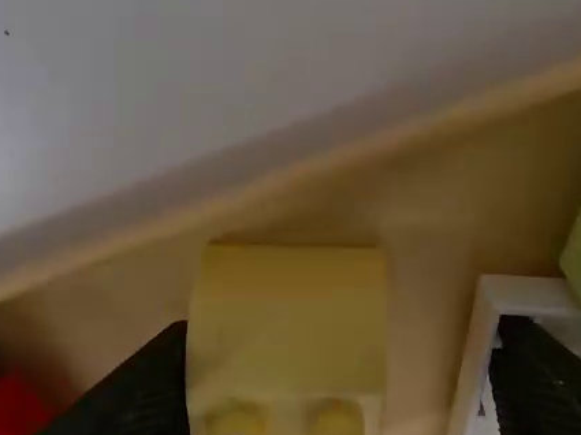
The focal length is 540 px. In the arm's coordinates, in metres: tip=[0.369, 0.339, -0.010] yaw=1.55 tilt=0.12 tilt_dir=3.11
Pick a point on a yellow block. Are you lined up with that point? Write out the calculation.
Yellow block: at (289, 333)
Where the gripper would land: (346, 346)
Offset right in the picture ~ -0.007 m
Offset up in the picture ~ 0.017 m
Picture right, in the arm's axes = (cos(yaw), sin(yaw)) = (cos(1.55), sin(1.55)) = (0.021, 1.000)
Picture up, in the arm's axes = (-sin(yaw), cos(yaw)) = (-1.000, 0.021)
Move = offset right * picture right + offset up * picture up = -0.007 * (0.021, 1.000) + 0.017 * (-1.000, 0.021) = (-0.017, -0.007) m
New position = tip + move = (0.369, 0.339) + (-0.017, -0.007) = (0.352, 0.332) m
Distance to move = sqrt((-0.017)**2 + (-0.007)**2) = 0.018 m
Lined up (within 0.02 m)? 0.018 < 0.02, so yes
